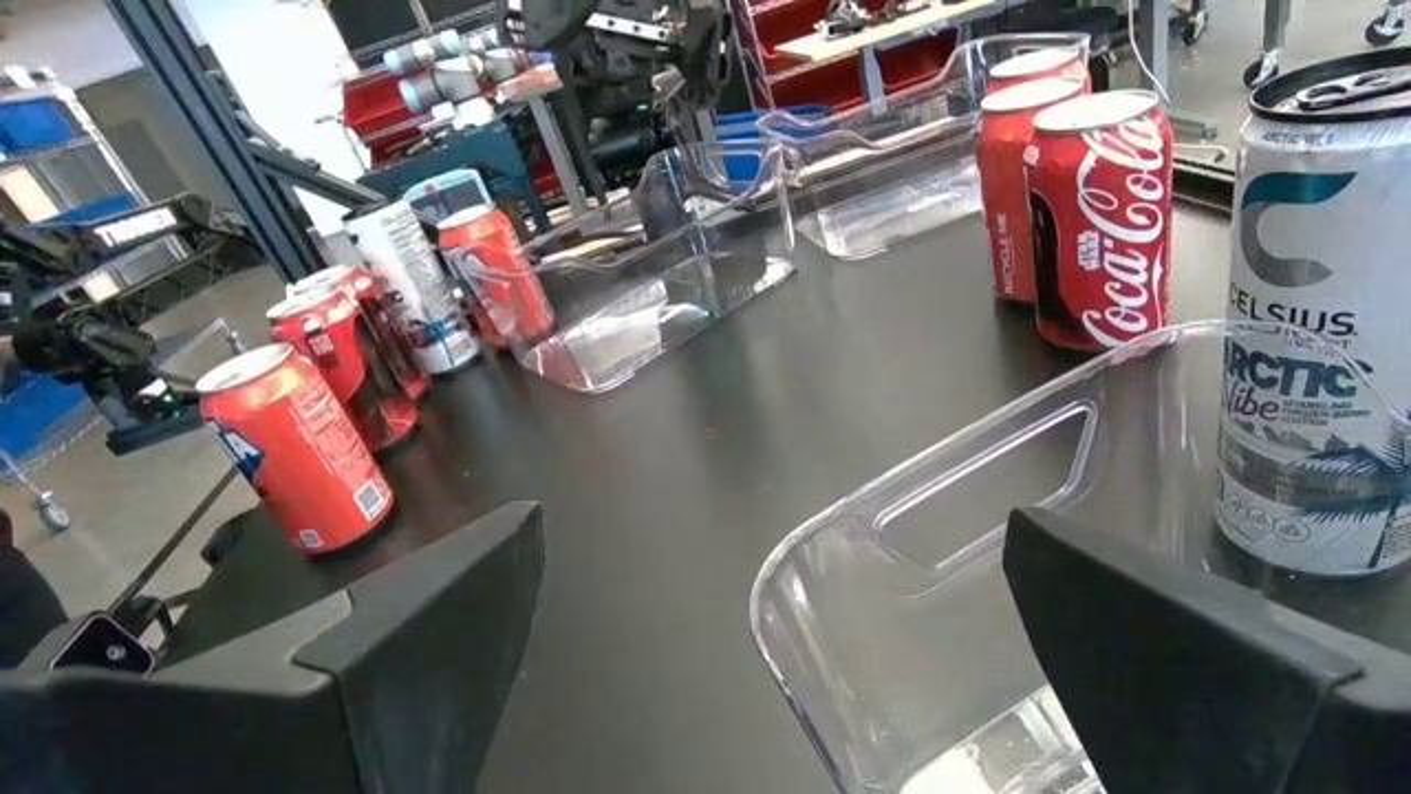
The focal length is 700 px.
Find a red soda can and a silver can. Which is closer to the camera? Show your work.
Red soda can: at (1010, 106), depth ≈ 38.5 cm
Silver can: at (1315, 462), depth ≈ 21.6 cm
Compare the depths: 21.6 < 38.5
Answer: silver can
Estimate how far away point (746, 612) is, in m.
0.296
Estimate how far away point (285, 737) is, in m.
0.050
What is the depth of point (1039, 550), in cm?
9.4
